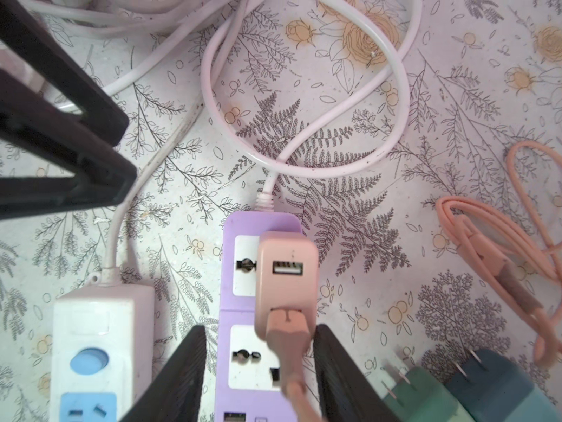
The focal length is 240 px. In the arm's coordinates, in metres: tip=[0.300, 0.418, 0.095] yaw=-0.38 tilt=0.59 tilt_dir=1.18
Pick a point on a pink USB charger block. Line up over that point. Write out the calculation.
Pink USB charger block: pixel (285, 278)
Where the gripper would land: (256, 338)
Offset right in the image ≈ 0.012 m
Offset up in the image ≈ 0.022 m
Image right, in the arm's axes = (cos(yaw), sin(yaw)) = (cos(-0.38), sin(-0.38)) = (0.929, -0.371)
Image up, in the arm's axes = (-sin(yaw), cos(yaw)) = (0.371, 0.929)
Move = offset right * image right + offset up * image up = 0.012 * (0.929, -0.371) + 0.022 * (0.371, 0.929) = (0.019, 0.016) m
New position = tip + move = (0.300, 0.418) + (0.019, 0.016) = (0.319, 0.434) m
Length of the move = sqrt(0.019^2 + 0.016^2) = 0.025 m
Lined up to begin with (within 0.02 m)? 0.025 >= 0.02, so no
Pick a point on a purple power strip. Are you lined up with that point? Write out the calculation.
Purple power strip: pixel (240, 226)
Where the gripper would land: (256, 338)
Offset right in the image ≈ -0.010 m
Offset up in the image ≈ 0.043 m
Image right, in the arm's axes = (cos(yaw), sin(yaw)) = (cos(-0.38), sin(-0.38)) = (0.929, -0.371)
Image up, in the arm's axes = (-sin(yaw), cos(yaw)) = (0.371, 0.929)
Move = offset right * image right + offset up * image up = -0.010 * (0.929, -0.371) + 0.043 * (0.371, 0.929) = (0.007, 0.044) m
New position = tip + move = (0.300, 0.418) + (0.007, 0.044) = (0.307, 0.462) m
Length of the move = sqrt(0.007^2 + 0.044^2) = 0.045 m
Lined up (within 0.02 m)? 0.045 >= 0.02, so no
